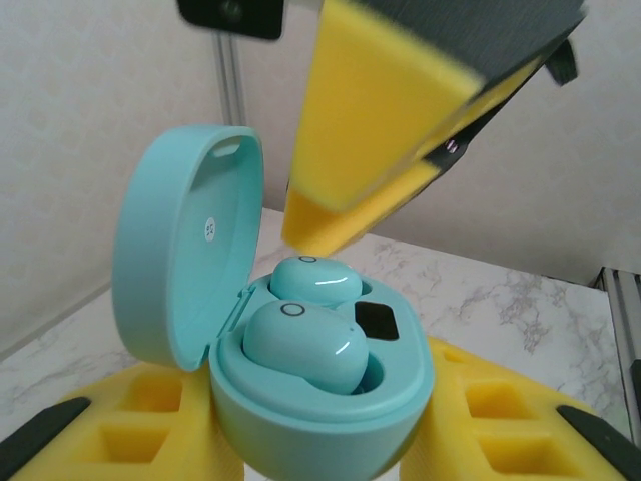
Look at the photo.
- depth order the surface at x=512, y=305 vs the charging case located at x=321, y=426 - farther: surface at x=512, y=305
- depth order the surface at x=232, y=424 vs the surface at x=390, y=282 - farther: surface at x=390, y=282
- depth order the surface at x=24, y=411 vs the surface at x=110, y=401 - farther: surface at x=24, y=411
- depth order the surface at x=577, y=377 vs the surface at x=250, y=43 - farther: surface at x=250, y=43
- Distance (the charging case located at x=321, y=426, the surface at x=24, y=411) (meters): 0.54
